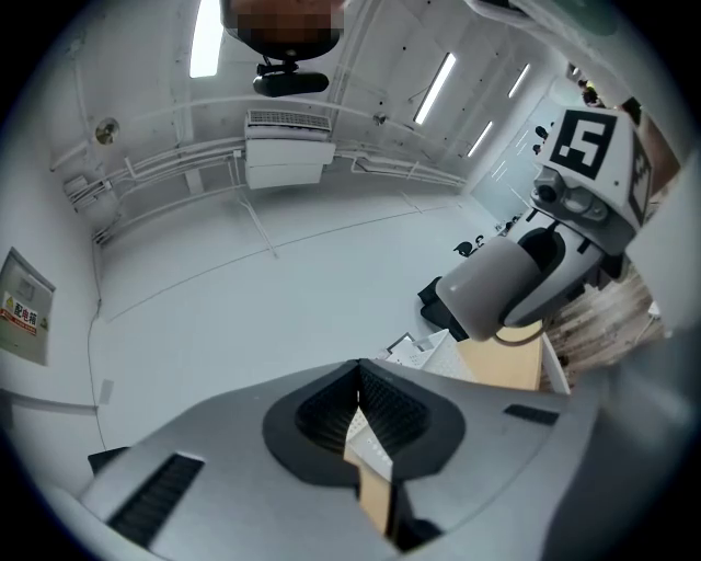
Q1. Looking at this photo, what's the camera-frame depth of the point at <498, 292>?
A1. About 0.13 meters

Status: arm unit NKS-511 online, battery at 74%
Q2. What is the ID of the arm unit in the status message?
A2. NKS-511

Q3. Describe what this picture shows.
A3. A fisheye wrist-camera view shows a grey gripper with black jaws in a white room, with another robot arm bearing a black-and-white square marker on the right and pipes, a wall-mounted unit and strip lights above.

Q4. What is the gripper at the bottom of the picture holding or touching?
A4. It doesn't appear to be holding anything.

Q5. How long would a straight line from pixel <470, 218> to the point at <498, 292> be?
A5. About 4.82 meters

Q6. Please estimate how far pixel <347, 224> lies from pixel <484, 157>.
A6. About 5.40 meters

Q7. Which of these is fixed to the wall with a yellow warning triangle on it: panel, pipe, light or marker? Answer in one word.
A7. Panel

